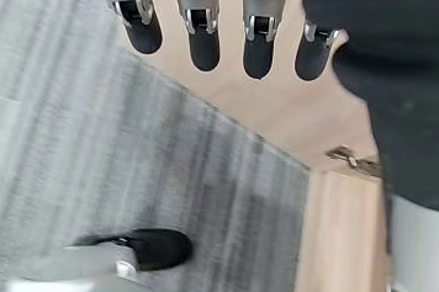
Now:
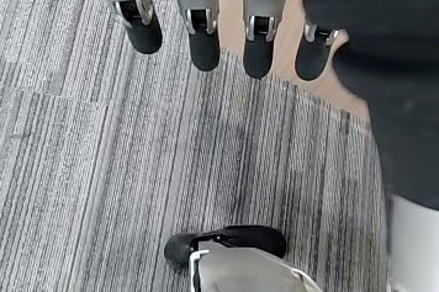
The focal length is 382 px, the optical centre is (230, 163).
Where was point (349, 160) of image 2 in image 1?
[259, 178]
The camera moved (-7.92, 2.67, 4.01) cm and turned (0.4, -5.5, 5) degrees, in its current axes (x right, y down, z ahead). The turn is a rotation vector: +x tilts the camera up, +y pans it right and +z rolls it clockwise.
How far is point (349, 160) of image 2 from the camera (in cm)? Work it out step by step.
Same point in image 1: (259, 178)
Lens distortion: small
Without the rotation = (259, 178) rotated by (-0.4, 5.5, -5) degrees = (298, 177)
Shift in x = 298 - 349 = -51 px
Pixels from centre = 298 - 230 = 68 px
Depth = (focal length * move right - pixels from centre * move ahead) / shift = (382 * (-7.92) - 68 * 4.01) / (-51) = (-3025.44 - 272.68) / (-51) = -3298.12 / (-51) = 64.7 cm
